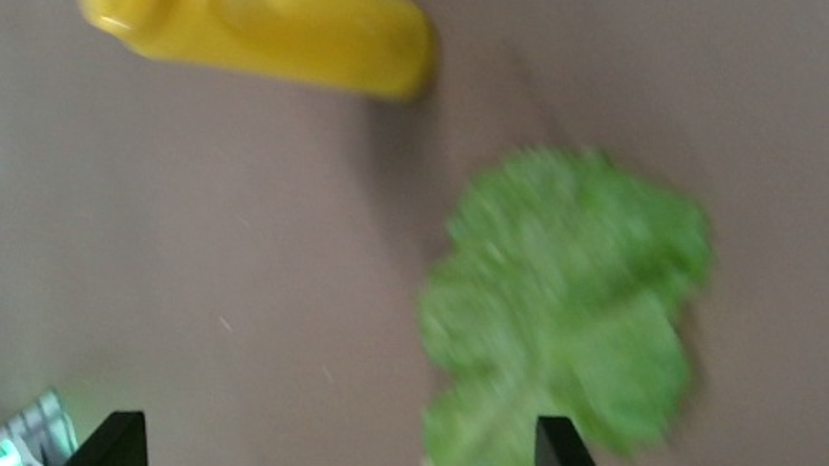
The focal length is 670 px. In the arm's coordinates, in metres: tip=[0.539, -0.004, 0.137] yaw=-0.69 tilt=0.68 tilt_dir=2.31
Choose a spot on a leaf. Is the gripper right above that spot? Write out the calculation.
Leaf: at (550, 309)
Going straight down, the gripper lands at: (561, 330)
Offset right in the image ≈ -0.005 m
Offset up in the image ≈ 0.008 m
Image right, in the arm's axes = (cos(yaw), sin(yaw)) = (cos(-0.69), sin(-0.69)) = (0.771, -0.637)
Image up, in the arm's axes = (-sin(yaw), cos(yaw)) = (0.637, 0.771)
Move = offset right × image right + offset up × image up = -0.005 × (0.771, -0.637) + 0.008 × (0.637, 0.771) = (0.001, 0.009) m
New position = tip + move = (0.539, -0.004) + (0.001, 0.009) = (0.540, 0.005) m
Distance to move = √(0.001² + 0.009²) = 0.009 m
Lined up (within 0.02 m)? 0.009 < 0.02, so yes
